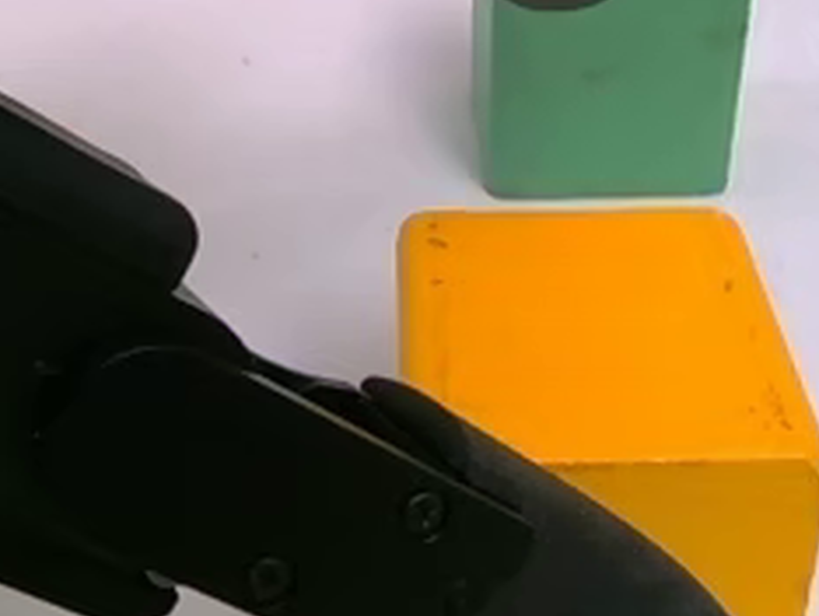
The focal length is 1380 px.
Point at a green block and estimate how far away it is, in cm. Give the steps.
Location: (603, 103)
Opposite edges: (474, 42), (743, 42)
Span in the image = 743 - 474 = 269 px
Physical span: about 4.8 cm
Depth = focal length * physical span / span in the image = 1380 * 4.8 / 269 = 24.6 cm
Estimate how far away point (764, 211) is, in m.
0.256
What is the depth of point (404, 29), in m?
0.334
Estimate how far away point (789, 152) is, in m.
0.272
